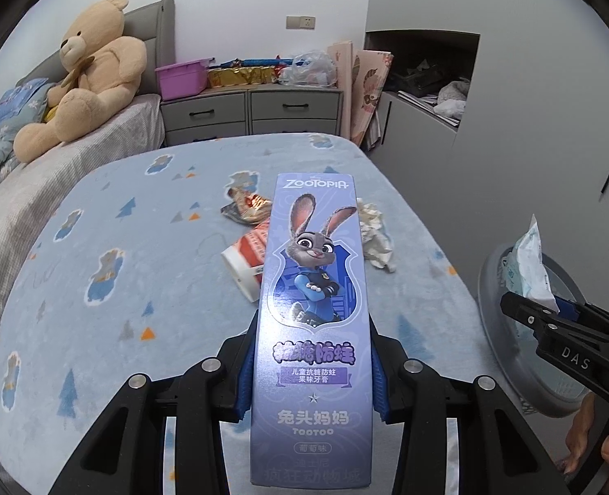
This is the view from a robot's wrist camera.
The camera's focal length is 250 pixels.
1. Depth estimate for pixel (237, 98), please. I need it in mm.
Somewhere near 1050 mm.
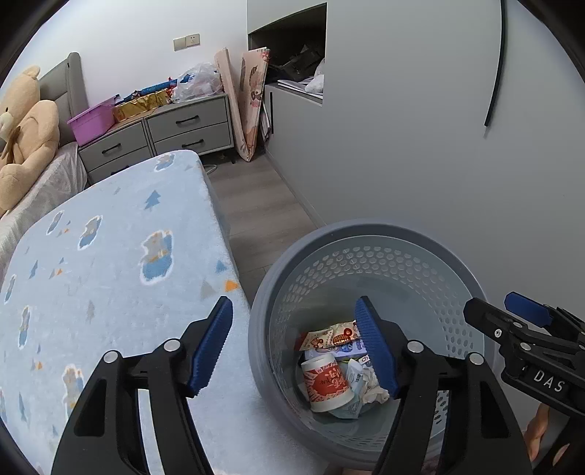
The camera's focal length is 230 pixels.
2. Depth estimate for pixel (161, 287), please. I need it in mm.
Somewhere near 225 mm.
